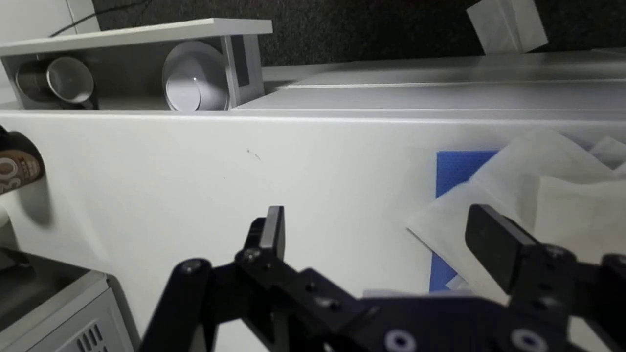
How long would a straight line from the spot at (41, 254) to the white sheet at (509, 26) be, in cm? 129.5 cm
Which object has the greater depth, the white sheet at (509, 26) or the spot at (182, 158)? the white sheet at (509, 26)
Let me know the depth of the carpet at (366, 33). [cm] 112.4 cm
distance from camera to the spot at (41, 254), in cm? 65.0 cm
